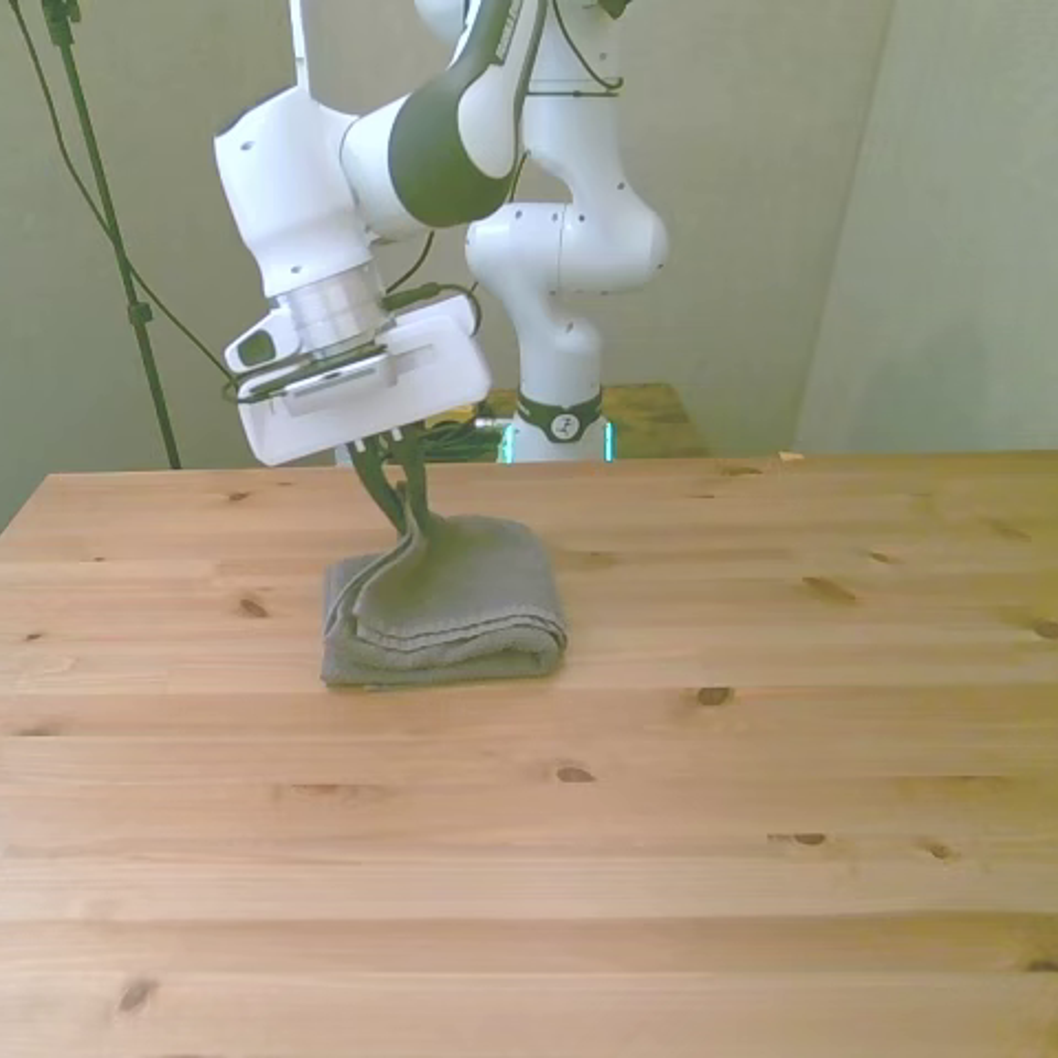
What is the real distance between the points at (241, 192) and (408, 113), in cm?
12.8
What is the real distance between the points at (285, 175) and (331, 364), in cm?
13.6
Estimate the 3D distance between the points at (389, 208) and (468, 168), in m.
0.073
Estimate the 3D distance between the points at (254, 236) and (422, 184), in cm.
12.6
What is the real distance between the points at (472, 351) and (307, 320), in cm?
12.5
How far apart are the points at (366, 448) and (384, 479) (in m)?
0.034
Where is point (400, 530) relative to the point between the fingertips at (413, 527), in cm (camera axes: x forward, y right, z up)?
-1.0, -1.1, -0.2
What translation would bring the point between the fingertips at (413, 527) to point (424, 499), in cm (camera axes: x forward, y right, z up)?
-1.8, 1.0, 2.4
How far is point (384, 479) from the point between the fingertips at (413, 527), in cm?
4.9
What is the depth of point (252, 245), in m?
0.635
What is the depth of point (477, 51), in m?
0.621
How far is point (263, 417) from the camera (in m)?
0.699
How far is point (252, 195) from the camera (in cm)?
61.0
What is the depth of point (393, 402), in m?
0.683
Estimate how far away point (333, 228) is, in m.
0.628
